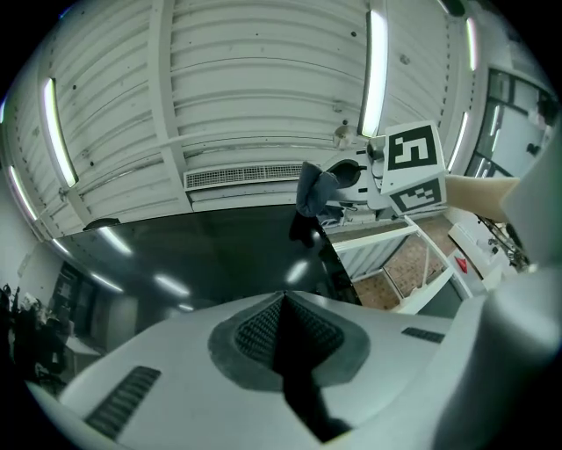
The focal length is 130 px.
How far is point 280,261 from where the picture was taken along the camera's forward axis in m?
0.152

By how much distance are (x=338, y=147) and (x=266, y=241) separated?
1101 millimetres

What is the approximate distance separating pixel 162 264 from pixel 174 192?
159.0 centimetres

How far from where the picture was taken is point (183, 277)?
12.4 cm

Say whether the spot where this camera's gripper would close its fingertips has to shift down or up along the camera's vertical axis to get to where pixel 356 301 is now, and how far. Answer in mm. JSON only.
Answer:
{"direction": "down", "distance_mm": 35}

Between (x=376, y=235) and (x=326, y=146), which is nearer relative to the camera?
(x=376, y=235)

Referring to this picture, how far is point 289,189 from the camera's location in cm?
123.9

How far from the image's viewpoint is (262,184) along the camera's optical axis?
115.6 centimetres

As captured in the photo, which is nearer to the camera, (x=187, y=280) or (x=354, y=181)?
(x=187, y=280)

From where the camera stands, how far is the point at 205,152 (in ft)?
3.550

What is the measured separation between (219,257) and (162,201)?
69.86 inches

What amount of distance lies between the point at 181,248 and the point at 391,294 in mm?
1700

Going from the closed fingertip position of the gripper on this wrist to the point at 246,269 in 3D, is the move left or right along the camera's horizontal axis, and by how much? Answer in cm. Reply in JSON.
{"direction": "left", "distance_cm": 4.8}

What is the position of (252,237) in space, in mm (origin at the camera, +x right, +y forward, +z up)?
(-39, 173, -15)

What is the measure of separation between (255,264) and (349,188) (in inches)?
6.28

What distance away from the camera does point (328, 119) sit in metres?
1.095

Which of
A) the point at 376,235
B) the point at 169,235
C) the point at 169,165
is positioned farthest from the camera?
the point at 169,165

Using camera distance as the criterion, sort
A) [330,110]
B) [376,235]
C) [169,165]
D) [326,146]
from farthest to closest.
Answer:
1. [326,146]
2. [330,110]
3. [169,165]
4. [376,235]

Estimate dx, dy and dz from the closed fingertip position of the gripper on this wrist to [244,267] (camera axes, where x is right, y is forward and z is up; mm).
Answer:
(-50, 32, 7)

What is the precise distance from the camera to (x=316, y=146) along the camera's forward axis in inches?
50.35

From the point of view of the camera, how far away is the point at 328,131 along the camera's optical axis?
117.8cm

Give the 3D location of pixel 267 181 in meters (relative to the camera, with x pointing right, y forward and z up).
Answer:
(-0.126, 1.109, 0.386)

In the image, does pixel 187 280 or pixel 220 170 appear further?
pixel 220 170

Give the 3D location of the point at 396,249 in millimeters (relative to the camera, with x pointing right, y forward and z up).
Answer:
(1049, 986, -212)

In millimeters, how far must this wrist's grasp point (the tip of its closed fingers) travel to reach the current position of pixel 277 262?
44

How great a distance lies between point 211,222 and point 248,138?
4.074 ft

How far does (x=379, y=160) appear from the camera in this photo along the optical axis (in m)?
0.131
